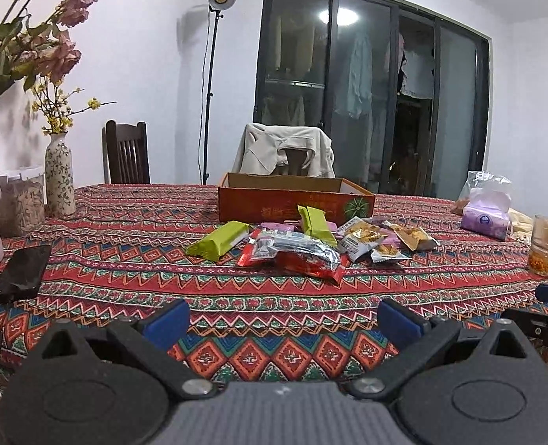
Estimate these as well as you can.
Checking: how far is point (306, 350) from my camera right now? Its depth is about 9.2 inches.
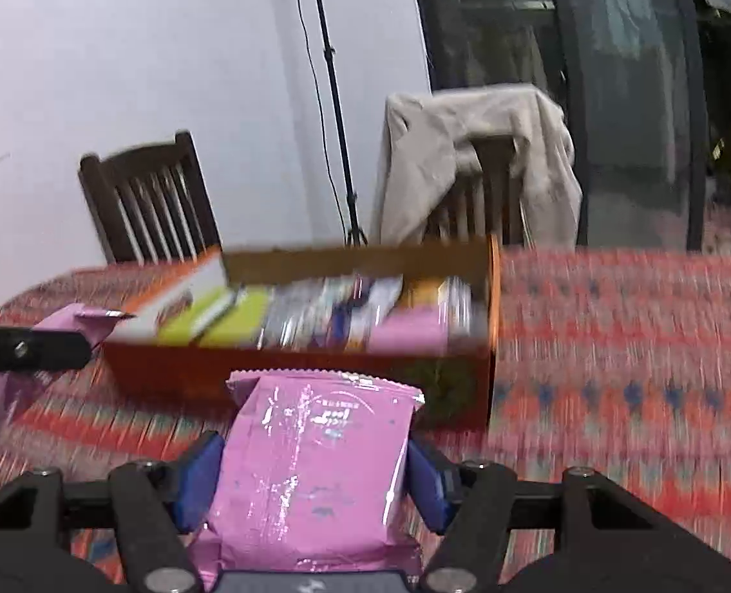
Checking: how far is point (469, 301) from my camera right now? Its depth is about 18.0 inches.
